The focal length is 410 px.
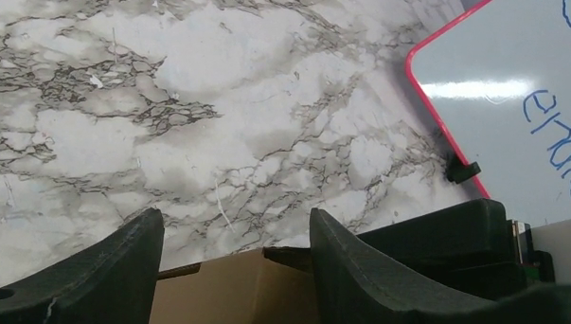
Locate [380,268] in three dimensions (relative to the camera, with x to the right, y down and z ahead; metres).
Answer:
(0.021, 0.023, 0.091)

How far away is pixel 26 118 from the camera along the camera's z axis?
0.217m

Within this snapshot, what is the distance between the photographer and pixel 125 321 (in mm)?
101

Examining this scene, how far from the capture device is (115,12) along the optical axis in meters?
0.275

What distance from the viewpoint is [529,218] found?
49.9 centimetres

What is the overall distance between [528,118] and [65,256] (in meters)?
0.486

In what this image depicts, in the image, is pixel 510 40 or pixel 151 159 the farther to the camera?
pixel 510 40

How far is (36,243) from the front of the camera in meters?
0.202

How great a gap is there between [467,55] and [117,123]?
388 millimetres

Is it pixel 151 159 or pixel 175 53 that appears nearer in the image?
pixel 151 159

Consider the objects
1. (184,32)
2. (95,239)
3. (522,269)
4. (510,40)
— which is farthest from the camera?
(510,40)

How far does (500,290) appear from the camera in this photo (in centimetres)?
15.7

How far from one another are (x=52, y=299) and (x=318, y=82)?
35.3 centimetres

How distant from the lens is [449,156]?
52.1 cm

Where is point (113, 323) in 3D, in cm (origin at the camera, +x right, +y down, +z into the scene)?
(-4.0, 3.7, 9.2)

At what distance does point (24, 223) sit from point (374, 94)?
0.358 m

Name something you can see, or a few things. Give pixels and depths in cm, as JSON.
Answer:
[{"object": "box", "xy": [228, 322], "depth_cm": 13.3}]

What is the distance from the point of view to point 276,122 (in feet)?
1.127
